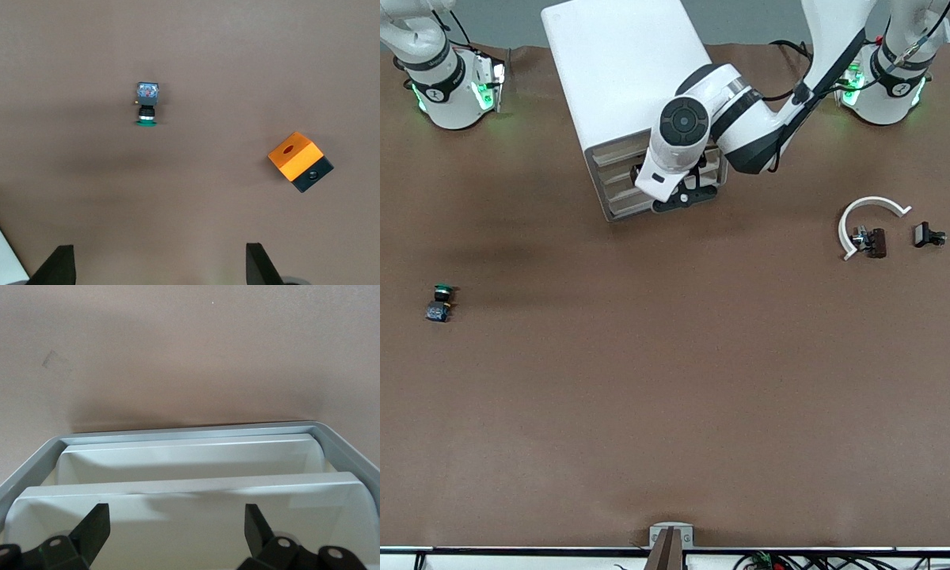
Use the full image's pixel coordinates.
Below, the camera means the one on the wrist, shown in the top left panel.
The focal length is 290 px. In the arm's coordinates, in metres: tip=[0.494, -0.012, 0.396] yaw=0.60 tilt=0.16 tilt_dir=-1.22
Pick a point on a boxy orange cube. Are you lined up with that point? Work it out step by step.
Boxy orange cube: at (299, 161)
Going straight down, the gripper lands at: (179, 117)
Gap right in the picture ≈ 0.204 m
Gap up in the picture ≈ -0.066 m
Picture right, in the arm's axes = (cos(yaw), sin(yaw)) = (cos(0.60), sin(0.60)) = (0.825, 0.565)
Picture up, in the arm's axes = (-sin(yaw), cos(yaw)) = (-0.565, 0.825)
Move = gap right × picture right + gap up × picture up = 0.204 × (0.825, 0.565) + (-0.066) × (-0.565, 0.825) = (0.206, 0.061) m
Target = tip + move = (0.494, -0.012) + (0.206, 0.061) = (0.700, 0.049) m
Length of the move = √(0.206² + 0.061²) = 0.215 m
Lined up (within 0.02 m)? 0.215 ≥ 0.02, so no
